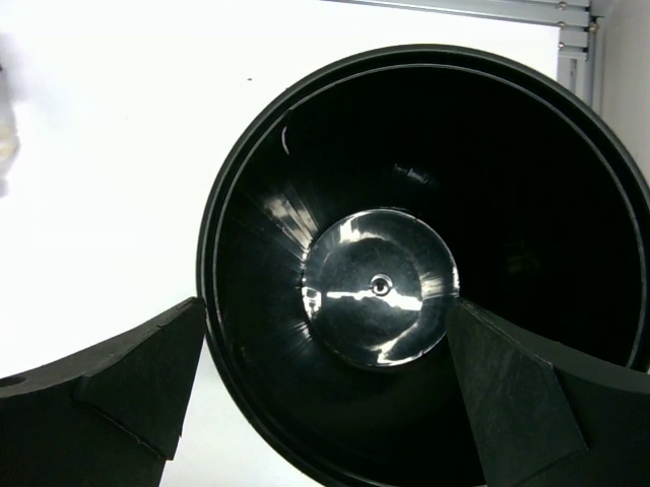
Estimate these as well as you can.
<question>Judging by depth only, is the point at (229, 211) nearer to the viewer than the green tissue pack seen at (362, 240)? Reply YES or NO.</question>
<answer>green tissue pack not found</answer>
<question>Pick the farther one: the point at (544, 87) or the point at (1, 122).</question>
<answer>the point at (1, 122)</answer>
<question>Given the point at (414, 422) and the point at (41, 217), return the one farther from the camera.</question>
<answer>the point at (41, 217)</answer>
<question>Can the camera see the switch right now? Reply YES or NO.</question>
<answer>NO</answer>
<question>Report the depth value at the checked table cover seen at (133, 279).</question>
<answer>can't see any checked table cover</answer>
